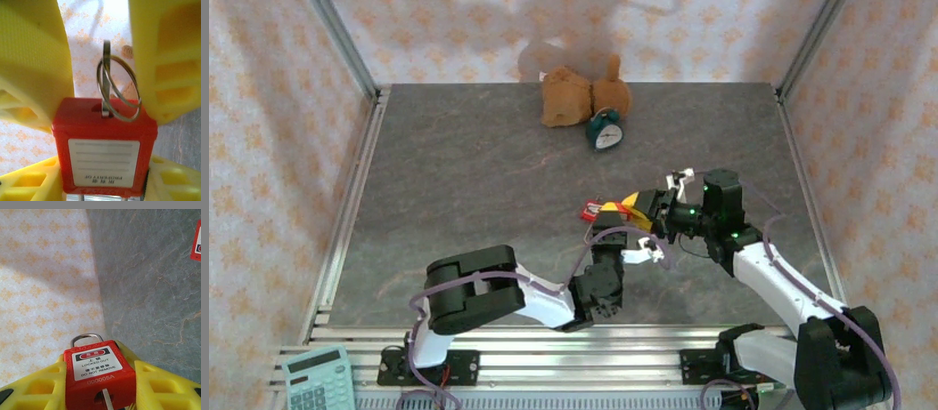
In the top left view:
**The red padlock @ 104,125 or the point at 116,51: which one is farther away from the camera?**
point at 116,51

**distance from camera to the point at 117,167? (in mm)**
69

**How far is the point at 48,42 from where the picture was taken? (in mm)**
63

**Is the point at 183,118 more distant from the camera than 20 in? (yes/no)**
no

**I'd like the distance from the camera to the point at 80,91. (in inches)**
24.9

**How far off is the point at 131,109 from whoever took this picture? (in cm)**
6.4

